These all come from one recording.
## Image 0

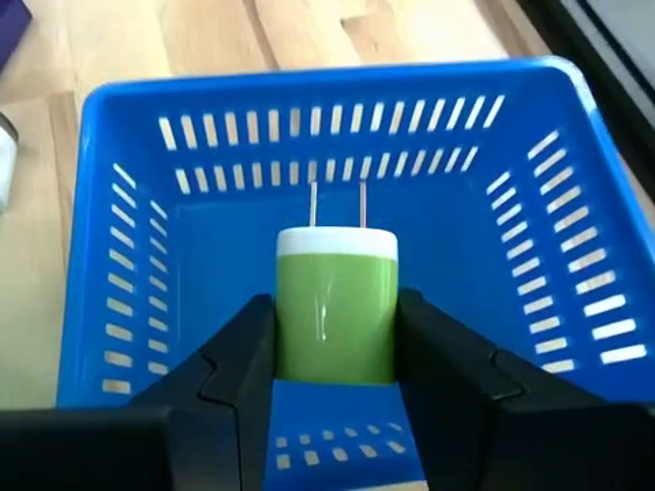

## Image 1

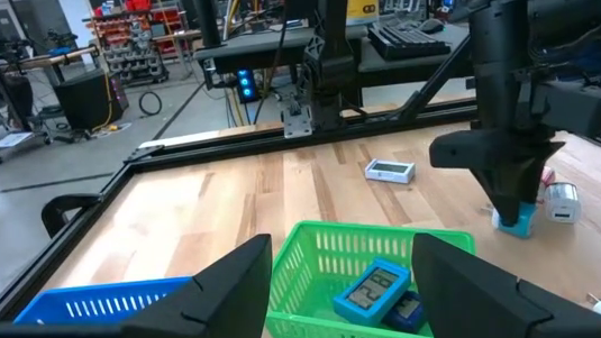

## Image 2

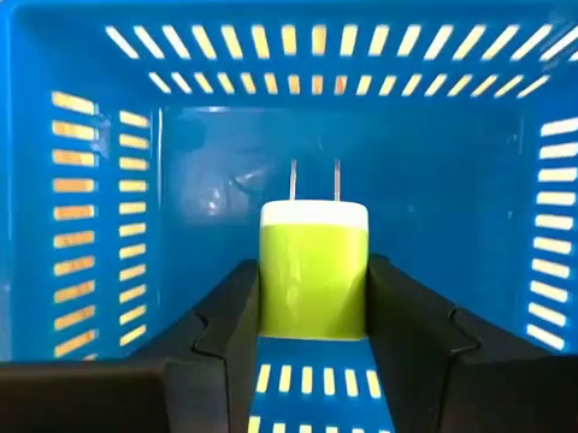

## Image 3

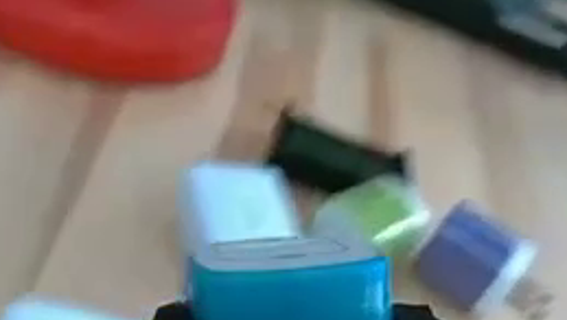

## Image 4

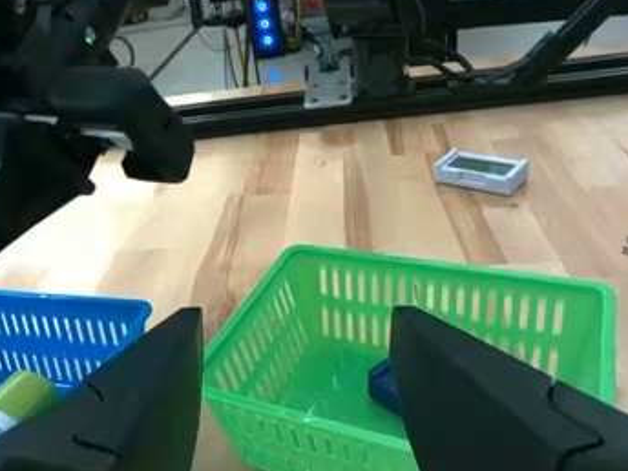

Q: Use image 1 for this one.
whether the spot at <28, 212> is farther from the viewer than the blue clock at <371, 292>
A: yes
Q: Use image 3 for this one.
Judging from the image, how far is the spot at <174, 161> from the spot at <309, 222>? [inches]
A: 2.4
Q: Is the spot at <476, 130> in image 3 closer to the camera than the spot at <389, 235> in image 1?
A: no
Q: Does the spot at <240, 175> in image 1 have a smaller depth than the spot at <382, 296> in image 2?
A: no
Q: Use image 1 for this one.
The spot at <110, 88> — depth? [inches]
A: 153.8
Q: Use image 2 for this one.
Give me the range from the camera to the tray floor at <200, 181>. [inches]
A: 5.4
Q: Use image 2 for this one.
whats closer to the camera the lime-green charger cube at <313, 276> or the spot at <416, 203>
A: lime-green charger cube at <313, 276>
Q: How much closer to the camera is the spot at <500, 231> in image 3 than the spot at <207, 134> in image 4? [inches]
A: 14.2
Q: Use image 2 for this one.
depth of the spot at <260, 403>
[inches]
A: 5.4
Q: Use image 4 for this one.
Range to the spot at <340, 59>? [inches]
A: 25.2
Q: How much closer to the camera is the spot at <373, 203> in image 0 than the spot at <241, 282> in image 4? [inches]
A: 8.3
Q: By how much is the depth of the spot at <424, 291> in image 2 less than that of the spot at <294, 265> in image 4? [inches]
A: 8.9
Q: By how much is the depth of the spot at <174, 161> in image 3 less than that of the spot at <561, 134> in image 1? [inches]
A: 10.1
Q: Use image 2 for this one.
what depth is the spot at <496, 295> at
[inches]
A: 5.2
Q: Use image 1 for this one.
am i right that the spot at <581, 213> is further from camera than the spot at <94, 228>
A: no
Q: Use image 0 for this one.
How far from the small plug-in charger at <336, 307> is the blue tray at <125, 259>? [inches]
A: 2.7
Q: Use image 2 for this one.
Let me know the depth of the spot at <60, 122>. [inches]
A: 3.7
